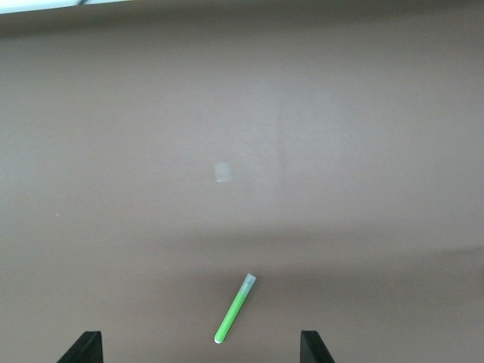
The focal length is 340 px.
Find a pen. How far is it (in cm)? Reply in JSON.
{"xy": [235, 308], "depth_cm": 55.9}
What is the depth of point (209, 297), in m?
0.567
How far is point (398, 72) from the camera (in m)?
0.494
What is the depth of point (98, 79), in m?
0.549
